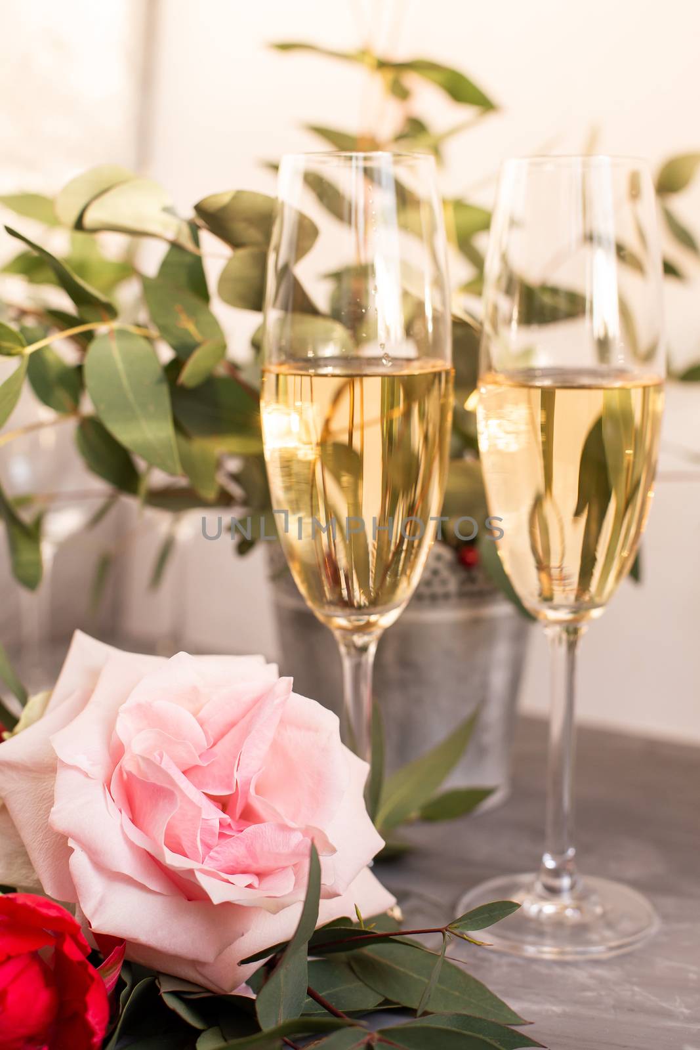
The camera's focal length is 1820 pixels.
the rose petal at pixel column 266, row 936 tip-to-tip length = 61 mm
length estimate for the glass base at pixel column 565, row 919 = 57 mm
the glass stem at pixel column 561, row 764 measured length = 79 mm
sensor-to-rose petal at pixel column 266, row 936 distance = 423 mm
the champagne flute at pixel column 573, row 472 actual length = 220 mm
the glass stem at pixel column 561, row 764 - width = 7 mm
